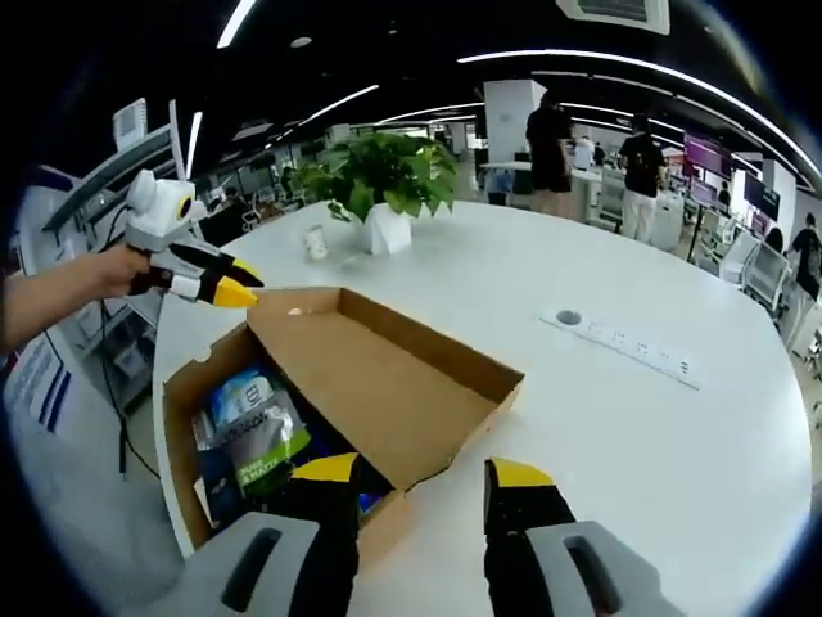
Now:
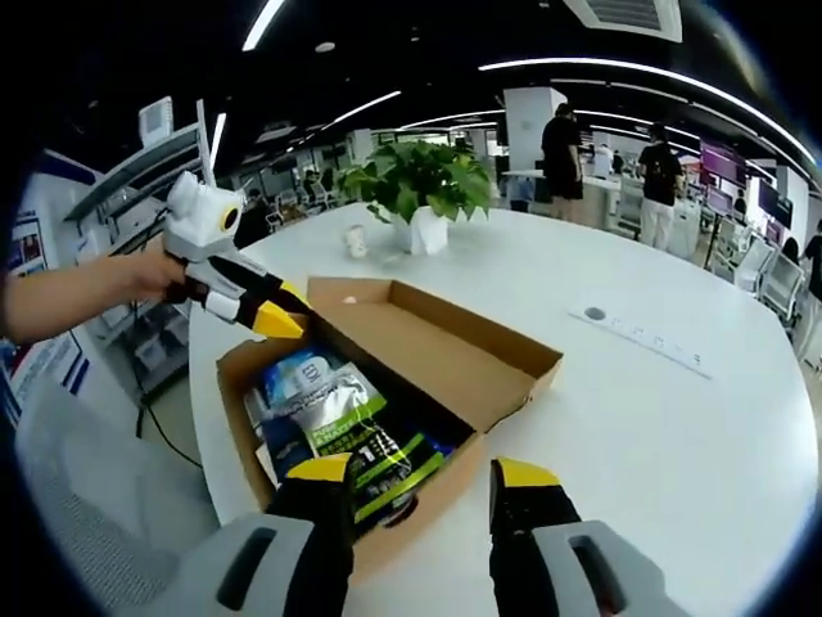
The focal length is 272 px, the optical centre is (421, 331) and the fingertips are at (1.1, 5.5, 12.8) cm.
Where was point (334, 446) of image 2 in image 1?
[259, 486]
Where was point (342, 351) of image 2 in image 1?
[281, 374]
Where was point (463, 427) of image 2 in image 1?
[383, 480]
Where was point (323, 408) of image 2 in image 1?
[252, 441]
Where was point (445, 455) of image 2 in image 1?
[365, 508]
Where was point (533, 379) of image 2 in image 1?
[489, 407]
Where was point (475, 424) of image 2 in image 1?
[395, 481]
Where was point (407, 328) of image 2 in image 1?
[354, 342]
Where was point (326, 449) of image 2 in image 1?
[251, 488]
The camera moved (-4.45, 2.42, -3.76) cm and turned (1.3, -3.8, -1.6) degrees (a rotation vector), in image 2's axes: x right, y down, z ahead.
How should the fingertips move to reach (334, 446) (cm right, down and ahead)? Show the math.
In image 1: (259, 486)
Lens distortion: too large to triangulate
Depth ≈ 19.4 cm
Right of the camera ≈ -6.9 cm
Down from the camera ≈ 9.1 cm
Offset = (right, down, depth) − fingertips = (-6.9, 9.1, 19.4) − (1.1, 5.5, 12.8) = (-8.0, 3.6, 6.6) cm
If I closed now, would that point be between the fingertips? no
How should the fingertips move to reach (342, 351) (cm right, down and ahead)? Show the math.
In image 1: (281, 374)
Lens distortion: too large to triangulate
Depth ≈ 30.6 cm
Right of the camera ≈ -9.2 cm
Down from the camera ≈ 2.3 cm
Offset = (right, down, depth) − fingertips = (-9.2, 2.3, 30.6) − (1.1, 5.5, 12.8) = (-10.3, -3.2, 17.8) cm
If I closed now, would that point be between the fingertips? no
